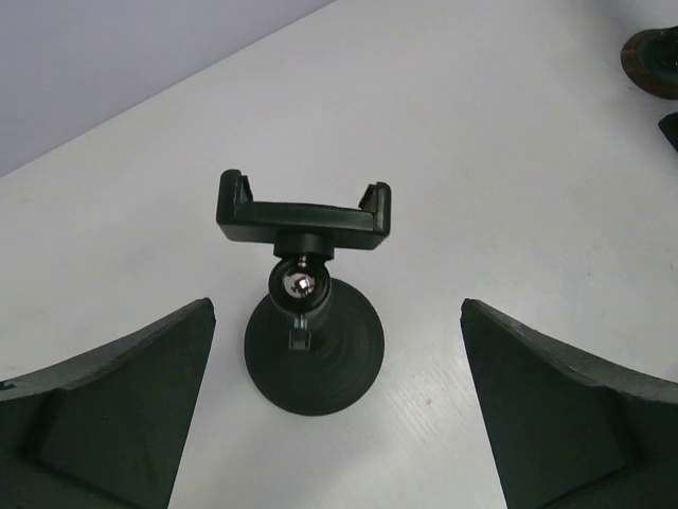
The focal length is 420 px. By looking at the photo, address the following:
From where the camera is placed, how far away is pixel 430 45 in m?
0.46

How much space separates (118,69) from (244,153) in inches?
5.49

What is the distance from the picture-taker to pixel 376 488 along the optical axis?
306 mm

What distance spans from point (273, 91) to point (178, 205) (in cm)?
15.4

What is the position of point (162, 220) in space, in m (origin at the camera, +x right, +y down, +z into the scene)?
(-0.163, -0.037, 0.377)

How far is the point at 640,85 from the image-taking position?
1.439 feet

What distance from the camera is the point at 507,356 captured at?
0.354 feet

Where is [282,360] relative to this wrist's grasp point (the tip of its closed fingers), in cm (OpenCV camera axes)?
(-4.5, 6.0, 17.4)

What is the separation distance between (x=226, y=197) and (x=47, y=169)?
0.33 m

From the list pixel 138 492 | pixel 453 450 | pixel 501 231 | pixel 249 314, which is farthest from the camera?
pixel 501 231

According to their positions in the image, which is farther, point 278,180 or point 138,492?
point 278,180

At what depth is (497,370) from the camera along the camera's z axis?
0.379ft

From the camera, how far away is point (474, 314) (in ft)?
0.45

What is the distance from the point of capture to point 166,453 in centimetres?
11.0

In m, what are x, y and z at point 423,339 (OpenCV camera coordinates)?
(0.068, 0.065, 0.344)

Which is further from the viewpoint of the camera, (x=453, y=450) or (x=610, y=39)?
(x=610, y=39)

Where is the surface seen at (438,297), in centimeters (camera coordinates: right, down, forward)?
(8.3, 3.1, 35.7)

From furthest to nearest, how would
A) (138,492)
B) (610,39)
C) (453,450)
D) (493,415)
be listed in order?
(610,39) > (453,450) > (493,415) > (138,492)

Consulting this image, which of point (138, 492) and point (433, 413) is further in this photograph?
point (433, 413)

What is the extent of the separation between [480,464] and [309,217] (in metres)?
0.25

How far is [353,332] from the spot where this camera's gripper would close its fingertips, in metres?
0.19

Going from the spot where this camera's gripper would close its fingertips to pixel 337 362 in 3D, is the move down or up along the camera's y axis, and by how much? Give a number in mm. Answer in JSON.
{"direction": "down", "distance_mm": 61}

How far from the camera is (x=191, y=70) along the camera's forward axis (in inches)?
17.37

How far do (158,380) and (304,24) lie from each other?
18.22 inches

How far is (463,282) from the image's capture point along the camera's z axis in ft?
1.19

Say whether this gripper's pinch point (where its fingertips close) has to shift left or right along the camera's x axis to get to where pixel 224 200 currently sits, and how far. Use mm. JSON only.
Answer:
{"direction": "left", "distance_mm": 46}

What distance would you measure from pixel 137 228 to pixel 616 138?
47.5cm
